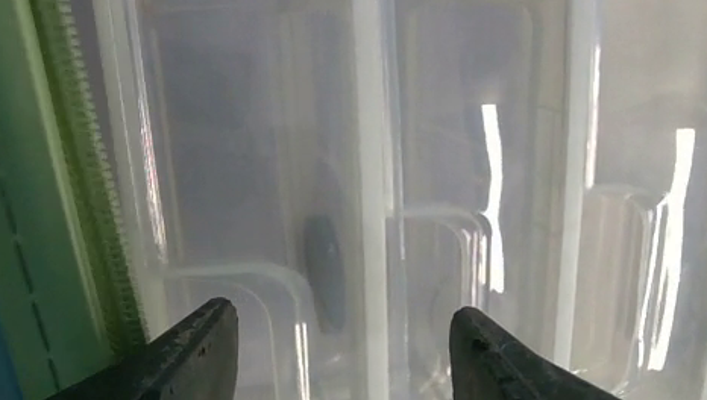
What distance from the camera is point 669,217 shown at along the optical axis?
237 millimetres

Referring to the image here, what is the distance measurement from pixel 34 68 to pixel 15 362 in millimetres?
51

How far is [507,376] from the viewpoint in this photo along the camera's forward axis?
9.6 cm

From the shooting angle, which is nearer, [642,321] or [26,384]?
[26,384]

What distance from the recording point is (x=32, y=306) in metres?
0.111

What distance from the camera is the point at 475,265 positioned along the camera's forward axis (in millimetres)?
247

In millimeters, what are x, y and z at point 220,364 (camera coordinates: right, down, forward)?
(-27, 33, 131)

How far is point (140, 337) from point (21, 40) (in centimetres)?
5.5

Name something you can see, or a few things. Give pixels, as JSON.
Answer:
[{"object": "clear drawer wall", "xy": [377, 99]}]

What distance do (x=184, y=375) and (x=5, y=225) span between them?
0.039 meters

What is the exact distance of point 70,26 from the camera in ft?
0.346

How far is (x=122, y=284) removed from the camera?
0.118m

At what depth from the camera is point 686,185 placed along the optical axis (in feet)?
0.767

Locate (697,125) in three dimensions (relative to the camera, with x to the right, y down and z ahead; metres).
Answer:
(0.118, -0.026, 0.227)

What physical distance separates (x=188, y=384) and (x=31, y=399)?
3.4cm

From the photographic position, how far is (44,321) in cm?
11.2

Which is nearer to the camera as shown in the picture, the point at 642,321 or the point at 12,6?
the point at 12,6
